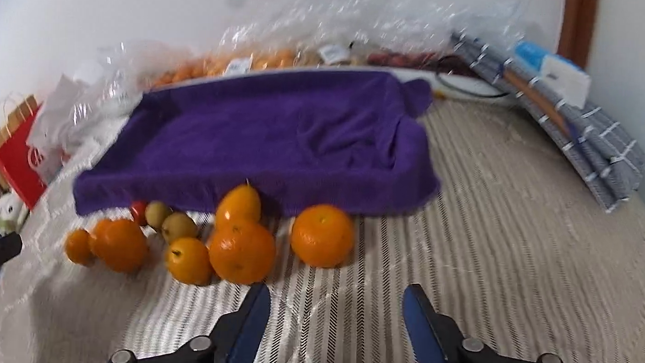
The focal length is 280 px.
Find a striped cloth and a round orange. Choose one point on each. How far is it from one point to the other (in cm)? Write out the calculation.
Striped cloth: pixel (515, 252), depth ~ 17.7 cm
Round orange: pixel (321, 235), depth ~ 16.6 cm
Gap across the image ~ 14.1 cm
Depth gap = 17.7 - 16.6 = 1.1 cm
Total distance = sqrt(gap across the image**2 + depth gap**2) = sqrt(14.1**2 + 1.1**2) = 14.1 cm
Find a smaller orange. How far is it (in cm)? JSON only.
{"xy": [100, 227], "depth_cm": 16.2}
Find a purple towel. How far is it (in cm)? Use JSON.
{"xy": [339, 138], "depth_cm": 25.9}
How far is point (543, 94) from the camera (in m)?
0.230
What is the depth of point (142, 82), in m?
0.339
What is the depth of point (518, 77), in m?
0.253
